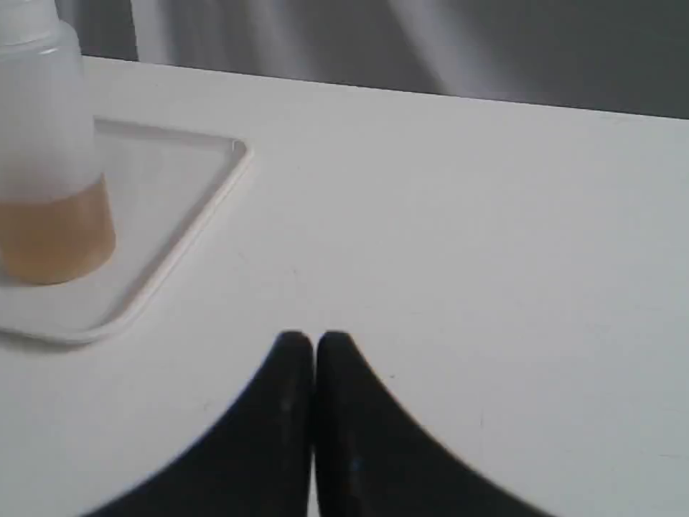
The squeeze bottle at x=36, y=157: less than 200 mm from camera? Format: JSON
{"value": false}
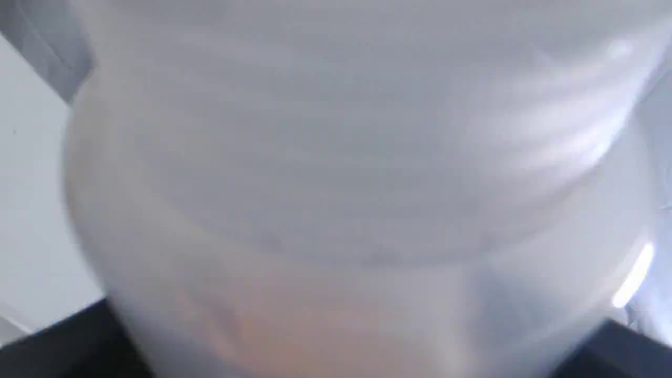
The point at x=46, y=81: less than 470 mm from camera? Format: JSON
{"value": true}
